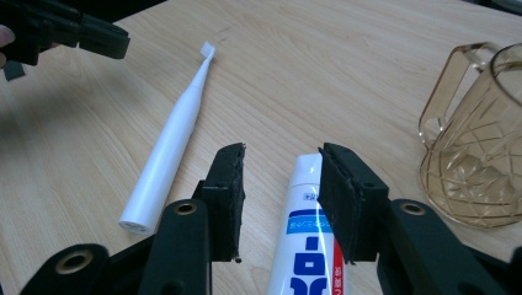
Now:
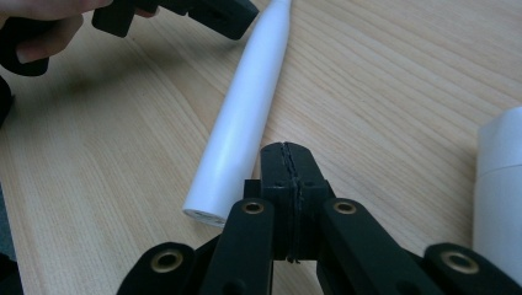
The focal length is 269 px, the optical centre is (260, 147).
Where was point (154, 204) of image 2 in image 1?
[101, 224]
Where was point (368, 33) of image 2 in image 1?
[253, 105]
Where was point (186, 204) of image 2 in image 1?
[121, 218]
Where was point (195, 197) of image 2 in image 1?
[126, 214]
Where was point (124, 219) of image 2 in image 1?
[80, 235]
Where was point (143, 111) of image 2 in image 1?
[97, 161]
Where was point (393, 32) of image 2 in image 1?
[269, 105]
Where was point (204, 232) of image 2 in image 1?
[134, 239]
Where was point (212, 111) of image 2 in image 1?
[146, 160]
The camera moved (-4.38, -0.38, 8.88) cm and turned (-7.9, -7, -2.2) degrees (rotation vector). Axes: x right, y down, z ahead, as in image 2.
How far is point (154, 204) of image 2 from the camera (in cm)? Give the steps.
In image 1: (101, 224)
Lens distortion: small
With the camera's turn undone = (101, 224) rotated by (7.9, 7, 2.2) degrees = (144, 177)
Parallax in y = 177 − 204 = -27 px
Pixels from centre = 177 − 147 = 30 px
Depth = (focal length × move down − pixels from centre × move ahead) ÷ parallax = (269 × (-0.38) − 30 × 8.88) ÷ (-27) = (-102.22 − 266.4) ÷ (-27) = -368.62 ÷ (-27) = 13.7 cm
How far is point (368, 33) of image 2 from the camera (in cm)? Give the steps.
In image 1: (253, 105)
Lens distortion: small
With the camera's turn undone = (253, 105) rotated by (7.9, 7, 2.2) degrees = (289, 66)
Parallax in x = 289 − 368 = -79 px
Pixels from centre = 289 − 260 = 29 px
Depth = (focal length × move right − pixels from centre × move ahead) ÷ parallax = (269 × (-4.38) − 29 × 8.88) ÷ (-79) = (-1178.22 − 257.52) ÷ (-79) = -1435.74 ÷ (-79) = 18.2 cm
